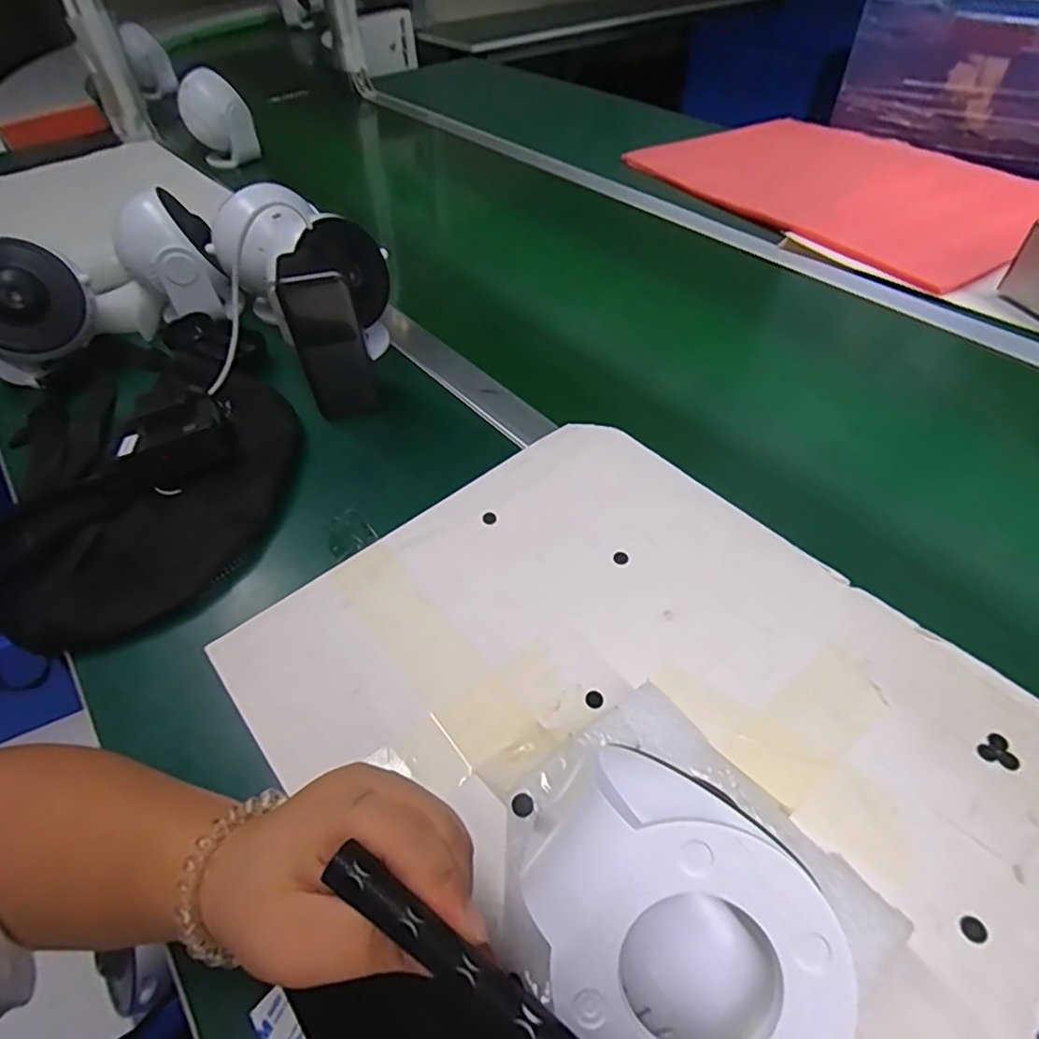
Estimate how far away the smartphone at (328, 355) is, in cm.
49.2
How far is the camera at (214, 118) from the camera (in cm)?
96.9
